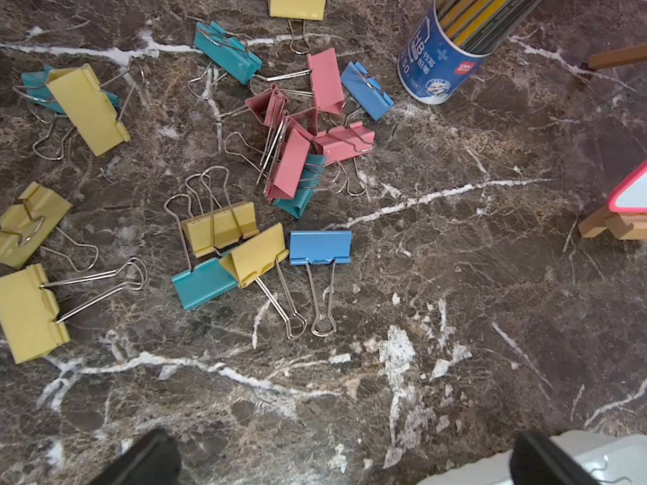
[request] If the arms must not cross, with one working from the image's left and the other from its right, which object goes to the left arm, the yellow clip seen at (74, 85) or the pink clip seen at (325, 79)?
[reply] The yellow clip.
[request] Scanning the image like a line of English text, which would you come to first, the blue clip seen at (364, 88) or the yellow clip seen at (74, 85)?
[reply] The yellow clip.
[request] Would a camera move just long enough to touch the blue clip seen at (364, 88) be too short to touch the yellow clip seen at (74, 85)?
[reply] No.
